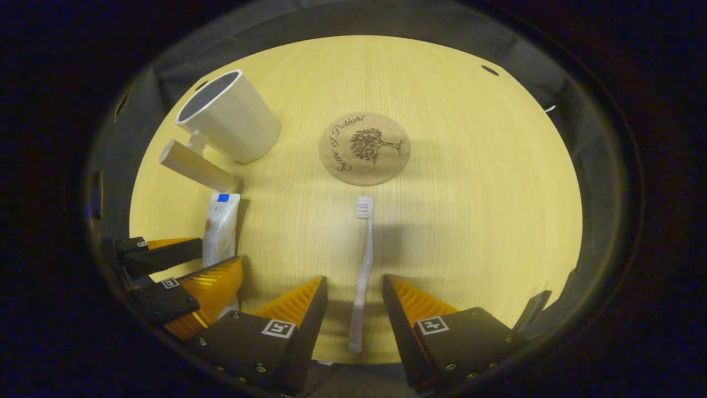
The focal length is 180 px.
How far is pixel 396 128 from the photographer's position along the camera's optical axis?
149 mm

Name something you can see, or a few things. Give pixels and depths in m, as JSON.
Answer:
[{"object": "toothpaste", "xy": [221, 221], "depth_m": 0.115}, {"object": "toothbrush", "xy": [364, 260], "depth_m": 0.128}, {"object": "round cork coaster", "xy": [364, 148], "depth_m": 0.145}, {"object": "cup", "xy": [229, 119], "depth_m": 0.085}]

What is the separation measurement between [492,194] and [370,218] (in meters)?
0.127

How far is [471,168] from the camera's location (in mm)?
142

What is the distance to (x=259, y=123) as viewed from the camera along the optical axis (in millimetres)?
115

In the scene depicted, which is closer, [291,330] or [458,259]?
[291,330]

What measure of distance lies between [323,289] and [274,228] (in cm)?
6.8

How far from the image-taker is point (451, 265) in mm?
125

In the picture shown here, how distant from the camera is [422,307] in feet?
0.273

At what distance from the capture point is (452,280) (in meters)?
0.122

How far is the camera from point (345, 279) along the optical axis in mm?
127

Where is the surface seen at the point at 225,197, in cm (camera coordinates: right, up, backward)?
(-10.8, 0.6, -12.1)

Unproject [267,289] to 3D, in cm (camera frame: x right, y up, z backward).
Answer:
(-7.6, -8.6, -12.5)

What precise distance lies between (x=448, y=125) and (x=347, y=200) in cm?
14.0

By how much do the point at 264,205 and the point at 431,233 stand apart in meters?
0.142

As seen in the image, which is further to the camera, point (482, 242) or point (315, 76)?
point (315, 76)

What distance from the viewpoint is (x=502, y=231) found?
128 mm

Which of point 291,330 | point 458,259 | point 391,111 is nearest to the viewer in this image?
point 291,330
